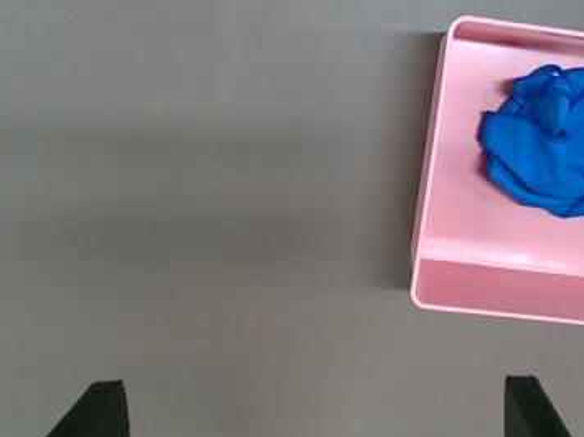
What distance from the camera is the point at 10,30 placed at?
605mm

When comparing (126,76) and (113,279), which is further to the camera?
(113,279)

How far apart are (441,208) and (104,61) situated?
348 mm

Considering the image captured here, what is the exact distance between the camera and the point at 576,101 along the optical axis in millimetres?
559

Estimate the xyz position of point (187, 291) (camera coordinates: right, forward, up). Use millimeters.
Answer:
(-102, 660, -71)

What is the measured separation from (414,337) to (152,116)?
33.9 cm

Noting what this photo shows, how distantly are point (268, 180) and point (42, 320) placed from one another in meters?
0.27

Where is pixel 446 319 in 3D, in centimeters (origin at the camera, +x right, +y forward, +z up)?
(15.7, 64.6, -10.1)

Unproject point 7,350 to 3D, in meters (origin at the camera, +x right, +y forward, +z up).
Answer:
(-0.287, 0.694, -0.132)

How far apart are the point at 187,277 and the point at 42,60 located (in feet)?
0.81

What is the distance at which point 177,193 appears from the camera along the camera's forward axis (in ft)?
2.08

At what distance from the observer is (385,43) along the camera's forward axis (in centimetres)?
57.8

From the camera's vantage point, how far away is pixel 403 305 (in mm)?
646

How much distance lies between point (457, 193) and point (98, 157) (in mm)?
348

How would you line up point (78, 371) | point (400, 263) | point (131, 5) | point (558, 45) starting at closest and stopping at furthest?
1. point (558, 45)
2. point (131, 5)
3. point (400, 263)
4. point (78, 371)

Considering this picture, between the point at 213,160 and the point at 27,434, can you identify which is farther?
the point at 27,434

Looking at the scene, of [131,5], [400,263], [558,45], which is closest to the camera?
[558,45]

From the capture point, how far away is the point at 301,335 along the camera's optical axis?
2.176 ft

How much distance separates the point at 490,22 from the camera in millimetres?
469

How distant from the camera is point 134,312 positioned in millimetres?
671

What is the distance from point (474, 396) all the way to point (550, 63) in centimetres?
34.8

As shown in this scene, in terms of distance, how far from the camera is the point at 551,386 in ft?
2.15

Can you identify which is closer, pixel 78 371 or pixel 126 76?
pixel 126 76
